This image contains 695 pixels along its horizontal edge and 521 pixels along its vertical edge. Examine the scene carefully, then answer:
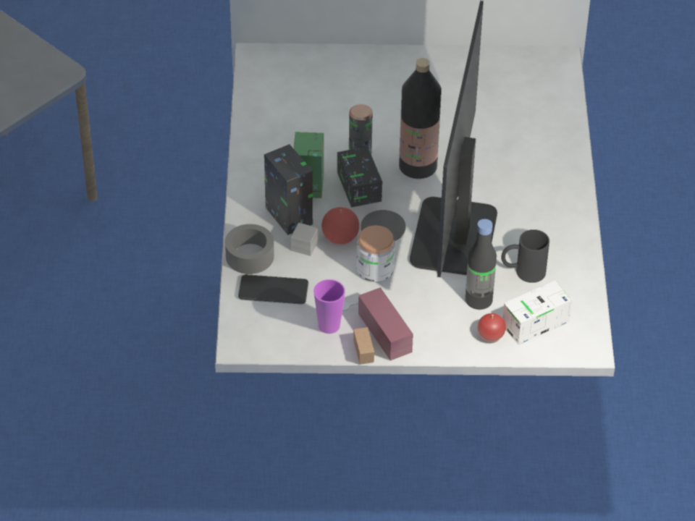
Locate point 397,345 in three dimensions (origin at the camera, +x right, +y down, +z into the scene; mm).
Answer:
(103, 176, 4370)

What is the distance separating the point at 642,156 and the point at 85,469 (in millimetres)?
1866

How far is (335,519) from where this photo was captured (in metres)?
5.103

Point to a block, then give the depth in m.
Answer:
(304,239), 4.572 m

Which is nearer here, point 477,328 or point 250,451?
point 477,328

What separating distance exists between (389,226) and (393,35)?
62.0 cm

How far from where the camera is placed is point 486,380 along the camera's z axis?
5.411m

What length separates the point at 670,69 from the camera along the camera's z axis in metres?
6.245

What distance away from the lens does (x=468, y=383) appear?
5402 millimetres

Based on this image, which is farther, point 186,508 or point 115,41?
point 115,41

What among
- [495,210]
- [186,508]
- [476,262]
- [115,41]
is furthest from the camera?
[115,41]

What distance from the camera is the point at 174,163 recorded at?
19.524 ft

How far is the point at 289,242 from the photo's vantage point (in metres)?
4.628

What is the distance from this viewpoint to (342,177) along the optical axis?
15.539 feet

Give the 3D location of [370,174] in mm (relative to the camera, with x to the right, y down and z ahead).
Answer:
(51, -192, 4685)

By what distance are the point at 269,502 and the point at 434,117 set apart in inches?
43.23

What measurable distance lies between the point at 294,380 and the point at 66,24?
1568mm

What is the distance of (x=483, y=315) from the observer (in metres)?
4.424
